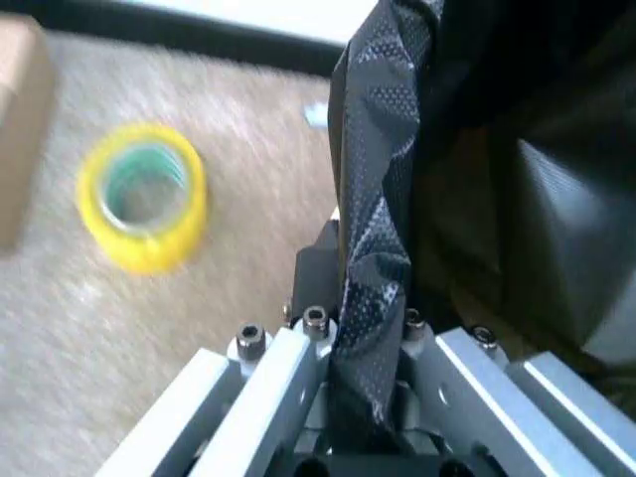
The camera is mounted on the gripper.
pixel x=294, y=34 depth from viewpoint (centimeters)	44
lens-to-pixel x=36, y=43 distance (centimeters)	36
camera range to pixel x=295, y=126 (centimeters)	45
